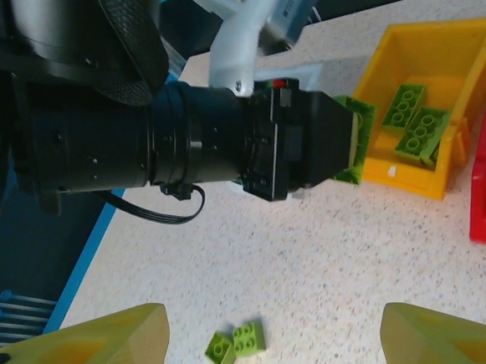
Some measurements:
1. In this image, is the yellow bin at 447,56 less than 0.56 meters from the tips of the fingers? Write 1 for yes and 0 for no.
1
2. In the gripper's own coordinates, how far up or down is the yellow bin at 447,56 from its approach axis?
up: 0.053 meters
